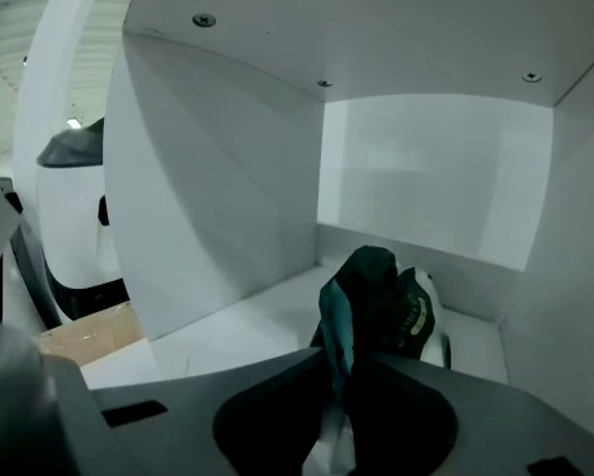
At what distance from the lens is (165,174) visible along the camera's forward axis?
0.443ft

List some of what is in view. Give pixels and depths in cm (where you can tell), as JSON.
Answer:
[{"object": "board", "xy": [378, 9]}, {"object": "pack", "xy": [381, 295]}, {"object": "back wall", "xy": [437, 173], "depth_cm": 22.0}]

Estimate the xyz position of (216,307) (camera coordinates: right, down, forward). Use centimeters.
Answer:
(-8.0, 6.5, 18.4)

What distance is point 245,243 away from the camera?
0.645 feet

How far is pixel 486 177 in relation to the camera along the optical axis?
0.173 metres

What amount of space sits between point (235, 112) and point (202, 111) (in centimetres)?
3.0

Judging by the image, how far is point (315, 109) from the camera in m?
0.223

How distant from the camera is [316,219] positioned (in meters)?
0.267

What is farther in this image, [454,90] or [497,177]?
[497,177]

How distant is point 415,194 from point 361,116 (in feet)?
0.514

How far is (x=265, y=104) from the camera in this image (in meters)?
0.175

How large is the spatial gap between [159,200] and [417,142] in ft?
0.998

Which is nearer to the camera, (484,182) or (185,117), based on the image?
(185,117)

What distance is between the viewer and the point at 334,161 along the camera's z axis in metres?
0.336

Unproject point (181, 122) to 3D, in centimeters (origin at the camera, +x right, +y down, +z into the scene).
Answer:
(-8.8, -8.4, 13.2)

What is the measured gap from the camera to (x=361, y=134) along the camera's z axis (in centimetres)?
29.1

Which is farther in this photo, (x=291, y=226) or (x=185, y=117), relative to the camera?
(x=291, y=226)

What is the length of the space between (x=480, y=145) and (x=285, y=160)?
0.245m
